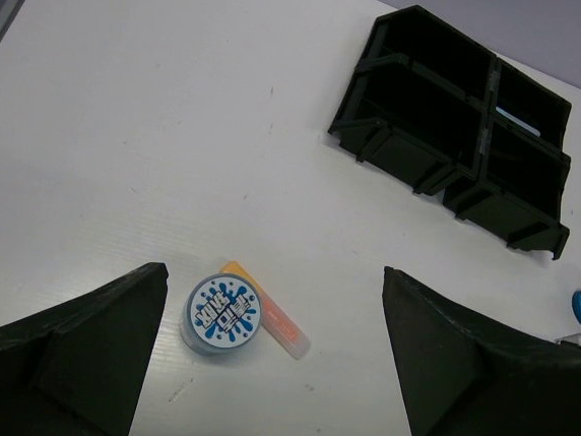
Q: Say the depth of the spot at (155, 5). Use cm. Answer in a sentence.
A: The picture puts the spot at (155, 5) at a depth of 51.2 cm.
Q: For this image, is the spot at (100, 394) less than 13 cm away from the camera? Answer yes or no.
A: yes
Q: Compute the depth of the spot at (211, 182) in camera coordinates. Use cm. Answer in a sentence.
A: Looking through the camera, the spot at (211, 182) is about 44.3 cm away.
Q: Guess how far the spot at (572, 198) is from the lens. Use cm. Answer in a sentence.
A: The distance from the camera to the spot at (572, 198) is 64.3 cm.
